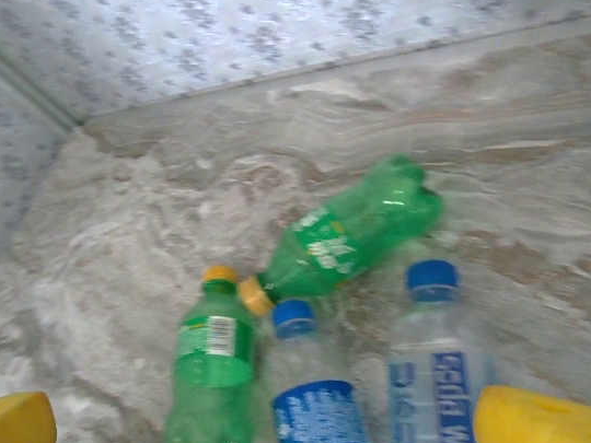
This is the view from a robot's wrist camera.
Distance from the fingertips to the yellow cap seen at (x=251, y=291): 9 in.
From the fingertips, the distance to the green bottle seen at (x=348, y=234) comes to 8 in.
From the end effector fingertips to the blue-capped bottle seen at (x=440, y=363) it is 6 in.
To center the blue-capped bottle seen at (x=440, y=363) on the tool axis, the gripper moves 4 in right and 3 in down.
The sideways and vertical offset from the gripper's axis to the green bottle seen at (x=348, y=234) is 2 in right and 2 in down.
